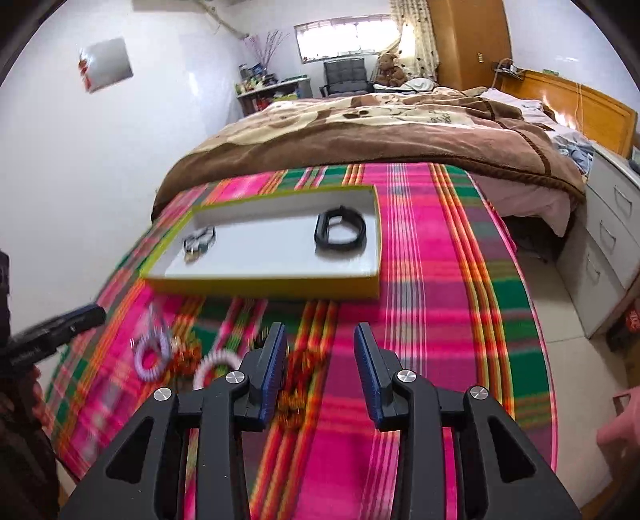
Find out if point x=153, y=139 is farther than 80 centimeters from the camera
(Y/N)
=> Y
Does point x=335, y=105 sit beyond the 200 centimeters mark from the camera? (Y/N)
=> N
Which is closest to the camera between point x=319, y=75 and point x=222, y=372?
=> Point x=222, y=372
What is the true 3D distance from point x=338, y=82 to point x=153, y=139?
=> ~196.6 centimeters
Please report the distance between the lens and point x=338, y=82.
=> ~212.0 centimeters
